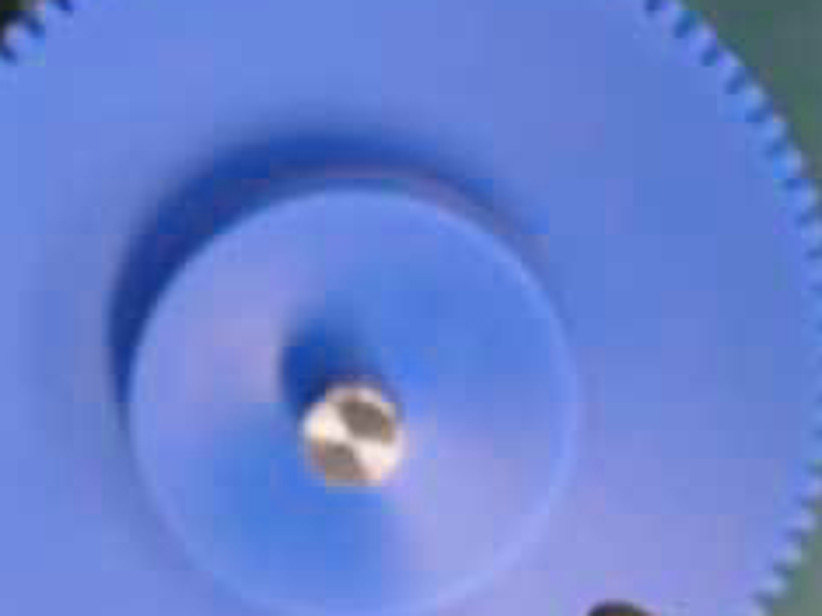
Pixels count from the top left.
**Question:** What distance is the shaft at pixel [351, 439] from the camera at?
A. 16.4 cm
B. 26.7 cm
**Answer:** B.

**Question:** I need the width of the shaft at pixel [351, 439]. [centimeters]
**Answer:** 1.3 cm

